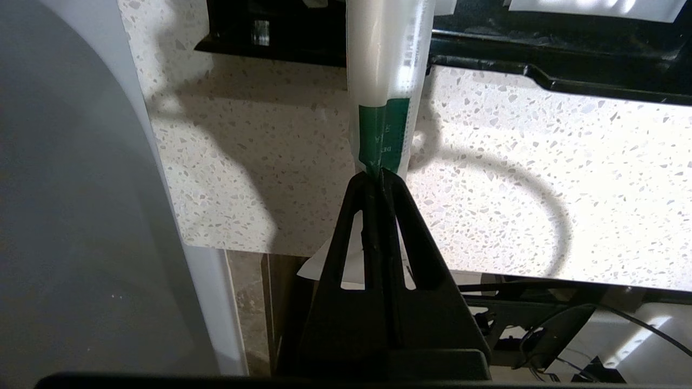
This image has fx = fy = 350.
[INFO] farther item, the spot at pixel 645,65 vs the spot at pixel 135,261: the spot at pixel 135,261
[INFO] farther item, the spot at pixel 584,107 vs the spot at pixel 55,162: the spot at pixel 55,162
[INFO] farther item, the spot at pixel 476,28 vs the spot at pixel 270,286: the spot at pixel 270,286
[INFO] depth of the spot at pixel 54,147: 37.0 inches
